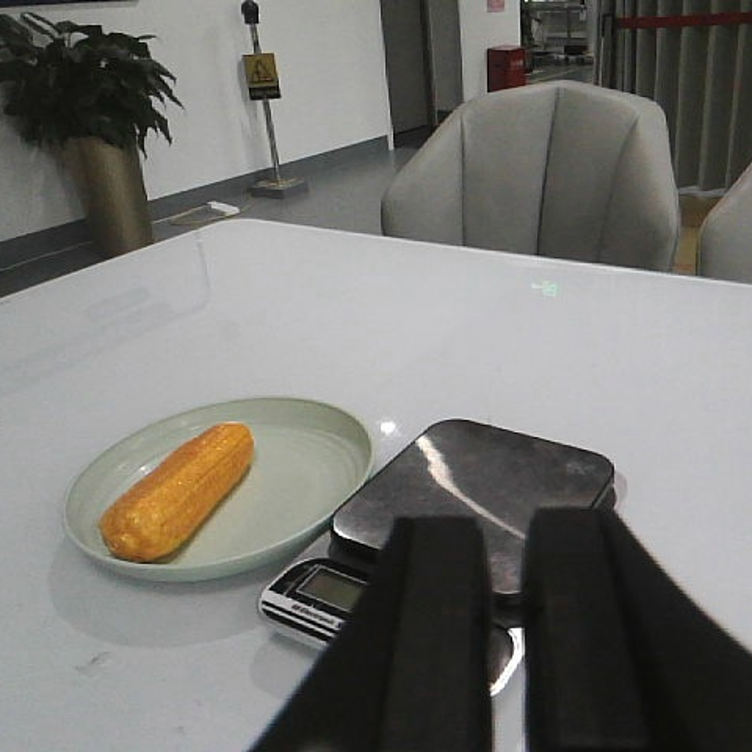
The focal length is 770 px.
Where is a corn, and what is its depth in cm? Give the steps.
Position in the image: (177, 489)
Opposite edges: (113, 556), (251, 435)
Apparent size = √((251 − 113)² + (556 − 435)²) = 184 px
Physical size ≈ 12.2 cm
Depth = focal length × physical size ÷ apparent size = 770 × 12.2 ÷ 184 = 51.1 cm
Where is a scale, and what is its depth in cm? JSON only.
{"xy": [477, 478], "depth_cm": 47.8}
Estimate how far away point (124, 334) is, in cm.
80.8
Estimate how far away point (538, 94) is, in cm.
126.7
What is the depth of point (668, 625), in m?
0.082
